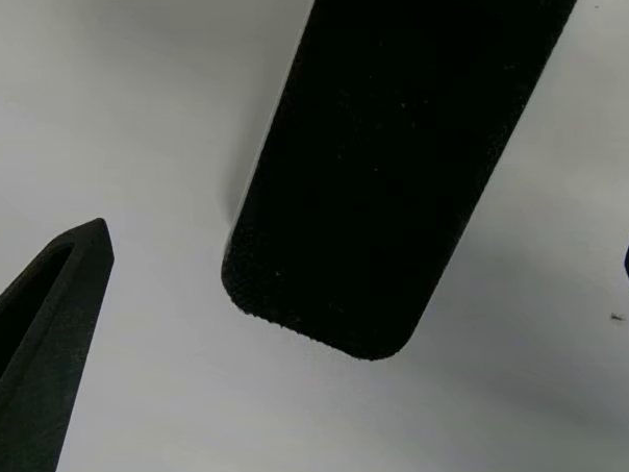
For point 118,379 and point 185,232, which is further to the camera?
point 118,379

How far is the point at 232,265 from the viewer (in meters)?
0.179

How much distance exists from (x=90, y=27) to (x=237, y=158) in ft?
0.186

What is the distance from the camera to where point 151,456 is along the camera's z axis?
243 mm

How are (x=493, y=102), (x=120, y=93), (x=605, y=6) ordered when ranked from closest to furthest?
(x=493, y=102)
(x=605, y=6)
(x=120, y=93)

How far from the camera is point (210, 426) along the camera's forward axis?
0.234m

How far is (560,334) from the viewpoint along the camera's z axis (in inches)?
8.04

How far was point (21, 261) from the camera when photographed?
0.226m

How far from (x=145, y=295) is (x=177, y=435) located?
5.4 centimetres

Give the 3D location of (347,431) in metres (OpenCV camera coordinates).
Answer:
(0.011, 0.067, 0.226)

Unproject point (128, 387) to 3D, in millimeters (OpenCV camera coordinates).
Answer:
(-66, 53, 235)

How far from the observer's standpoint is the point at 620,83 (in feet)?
0.595

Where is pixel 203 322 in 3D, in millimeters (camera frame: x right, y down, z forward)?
(-37, 29, 222)

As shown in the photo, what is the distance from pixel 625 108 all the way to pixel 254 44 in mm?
102

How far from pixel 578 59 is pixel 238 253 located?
0.338 feet

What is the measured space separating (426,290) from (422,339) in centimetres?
4.4

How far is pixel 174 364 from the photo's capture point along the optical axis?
0.229 m

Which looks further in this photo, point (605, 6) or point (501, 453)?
point (501, 453)

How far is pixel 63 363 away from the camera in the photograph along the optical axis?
0.313 feet

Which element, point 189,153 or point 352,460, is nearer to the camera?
point 189,153

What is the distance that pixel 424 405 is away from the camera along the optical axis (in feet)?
0.717

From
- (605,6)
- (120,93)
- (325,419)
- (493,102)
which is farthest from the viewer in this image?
(325,419)

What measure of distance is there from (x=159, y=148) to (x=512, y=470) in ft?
0.506
